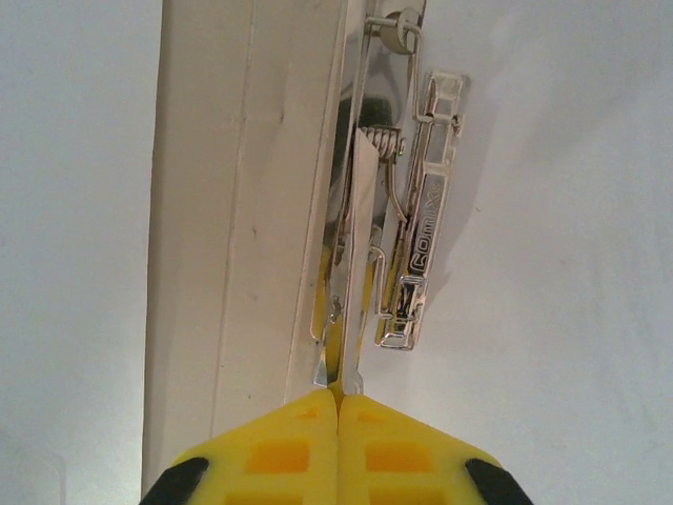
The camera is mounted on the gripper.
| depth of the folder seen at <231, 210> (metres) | 0.103 |
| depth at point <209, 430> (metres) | 0.118 |
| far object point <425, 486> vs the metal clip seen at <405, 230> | metal clip seen at <405, 230> |
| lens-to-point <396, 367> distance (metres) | 0.112 |
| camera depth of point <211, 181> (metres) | 0.102 |
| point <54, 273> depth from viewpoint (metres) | 0.109 |
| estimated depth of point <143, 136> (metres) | 0.100 |
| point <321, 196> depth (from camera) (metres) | 0.101 |
